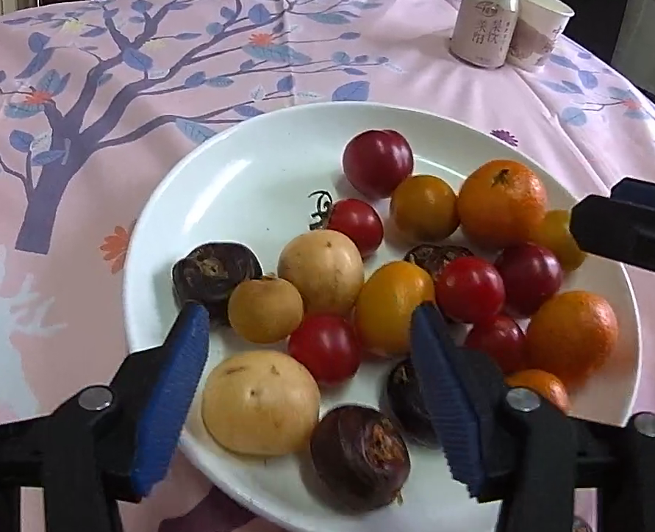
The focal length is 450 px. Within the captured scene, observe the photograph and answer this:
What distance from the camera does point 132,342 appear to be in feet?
0.518

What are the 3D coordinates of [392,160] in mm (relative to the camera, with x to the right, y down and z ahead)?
(36, -57, 242)

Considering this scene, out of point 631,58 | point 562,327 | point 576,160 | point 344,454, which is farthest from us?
point 631,58

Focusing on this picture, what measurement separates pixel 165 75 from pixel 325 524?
14.21 inches

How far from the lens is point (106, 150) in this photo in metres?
0.275

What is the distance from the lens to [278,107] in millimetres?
335

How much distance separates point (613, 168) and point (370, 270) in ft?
0.875

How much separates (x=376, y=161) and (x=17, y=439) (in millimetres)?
215

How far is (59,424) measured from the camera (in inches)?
2.57

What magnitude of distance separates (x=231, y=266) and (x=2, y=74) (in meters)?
0.358

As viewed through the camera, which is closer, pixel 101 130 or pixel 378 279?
pixel 378 279

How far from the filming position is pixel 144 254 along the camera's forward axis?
0.186m

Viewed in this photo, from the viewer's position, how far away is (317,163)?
0.270 metres

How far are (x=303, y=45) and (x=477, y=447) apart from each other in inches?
16.34

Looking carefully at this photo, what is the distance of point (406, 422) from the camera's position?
16.9 cm

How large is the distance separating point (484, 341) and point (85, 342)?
17.9cm

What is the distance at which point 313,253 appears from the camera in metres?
0.191

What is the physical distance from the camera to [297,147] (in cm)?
26.6

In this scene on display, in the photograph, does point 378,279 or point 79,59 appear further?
point 79,59

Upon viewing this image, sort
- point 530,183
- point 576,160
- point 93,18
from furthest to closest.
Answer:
point 93,18 > point 576,160 > point 530,183

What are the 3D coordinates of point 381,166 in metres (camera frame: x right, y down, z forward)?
(0.030, -0.054, 0.242)

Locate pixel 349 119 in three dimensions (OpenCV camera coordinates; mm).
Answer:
(15, -93, 278)

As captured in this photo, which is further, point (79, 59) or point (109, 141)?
point (79, 59)
